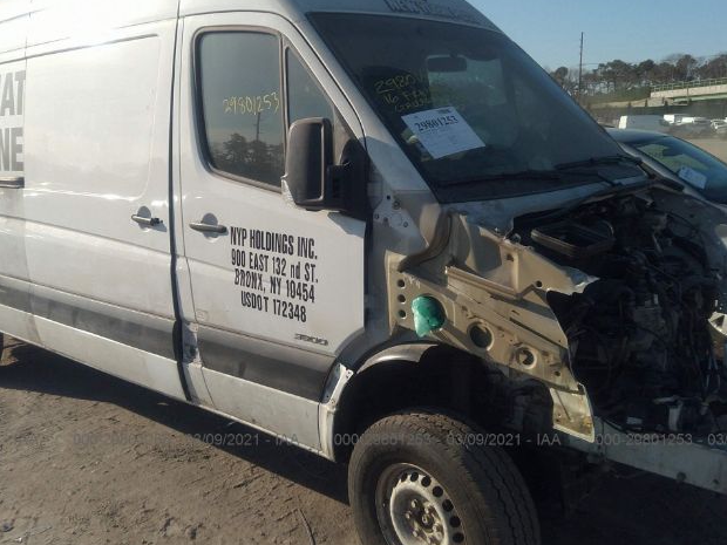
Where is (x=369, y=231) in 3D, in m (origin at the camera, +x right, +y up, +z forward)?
(0.03, 0.17, 3.09)

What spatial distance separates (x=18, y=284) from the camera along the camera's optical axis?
16.8 feet

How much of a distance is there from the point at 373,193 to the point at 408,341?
62cm

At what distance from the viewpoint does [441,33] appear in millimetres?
3866

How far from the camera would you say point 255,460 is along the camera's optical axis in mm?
4560

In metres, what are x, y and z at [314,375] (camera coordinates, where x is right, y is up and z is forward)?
(-0.22, -0.47, 3.41)

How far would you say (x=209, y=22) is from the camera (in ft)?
12.1

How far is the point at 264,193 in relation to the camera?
3.44 metres

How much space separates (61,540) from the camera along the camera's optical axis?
3.71 meters

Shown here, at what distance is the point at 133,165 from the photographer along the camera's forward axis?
13.3 ft

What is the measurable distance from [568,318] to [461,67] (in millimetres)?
1504

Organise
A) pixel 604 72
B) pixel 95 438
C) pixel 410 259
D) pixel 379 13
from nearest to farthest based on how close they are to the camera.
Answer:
pixel 410 259 → pixel 379 13 → pixel 95 438 → pixel 604 72

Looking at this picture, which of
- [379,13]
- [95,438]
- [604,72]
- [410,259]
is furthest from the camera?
[604,72]

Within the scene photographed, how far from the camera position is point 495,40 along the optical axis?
4.26m

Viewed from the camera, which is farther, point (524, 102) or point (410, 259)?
point (524, 102)

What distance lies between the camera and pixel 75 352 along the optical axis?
4.79m

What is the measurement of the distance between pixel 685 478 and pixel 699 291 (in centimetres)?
125

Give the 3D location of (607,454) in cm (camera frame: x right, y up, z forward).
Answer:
(90, -67, 283)

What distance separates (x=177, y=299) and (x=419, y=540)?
173 cm

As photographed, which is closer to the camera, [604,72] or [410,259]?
[410,259]

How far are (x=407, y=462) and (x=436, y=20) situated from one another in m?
2.26

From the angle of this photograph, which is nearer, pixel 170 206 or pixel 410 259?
pixel 410 259

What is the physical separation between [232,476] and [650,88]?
111 feet
